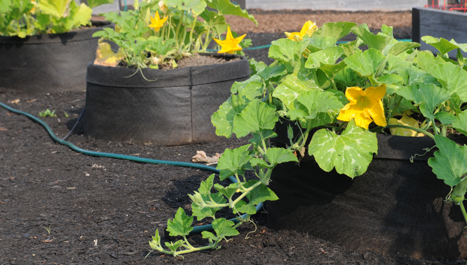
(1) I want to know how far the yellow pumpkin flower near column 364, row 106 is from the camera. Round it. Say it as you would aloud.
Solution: One hundred sixty-two centimetres
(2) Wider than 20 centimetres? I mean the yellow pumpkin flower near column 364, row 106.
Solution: No
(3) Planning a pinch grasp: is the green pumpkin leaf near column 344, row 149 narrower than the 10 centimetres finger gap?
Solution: No
